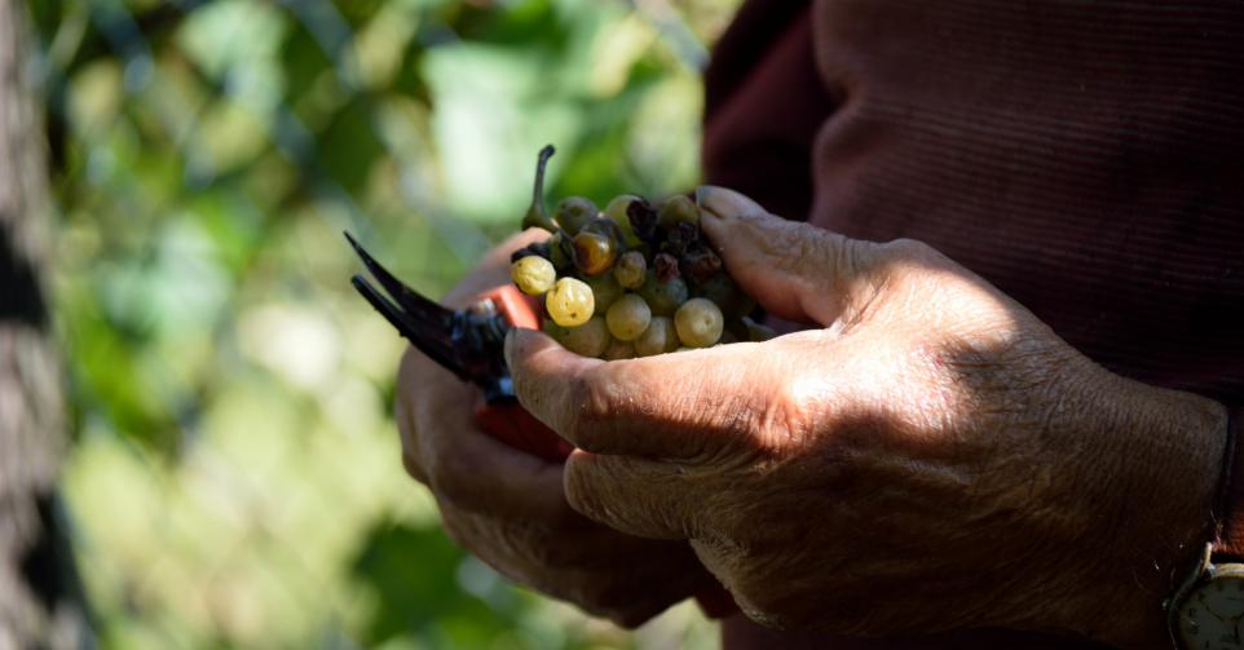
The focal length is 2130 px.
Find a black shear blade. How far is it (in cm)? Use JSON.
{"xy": [413, 328], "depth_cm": 68.1}
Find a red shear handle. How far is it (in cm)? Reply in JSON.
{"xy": [545, 437], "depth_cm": 73.0}
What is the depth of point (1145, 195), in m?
0.686
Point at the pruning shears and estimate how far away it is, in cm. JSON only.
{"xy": [485, 365], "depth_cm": 70.2}
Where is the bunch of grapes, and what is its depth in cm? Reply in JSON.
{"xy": [630, 278], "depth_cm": 62.2}
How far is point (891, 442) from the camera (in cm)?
60.2
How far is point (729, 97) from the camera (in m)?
0.935
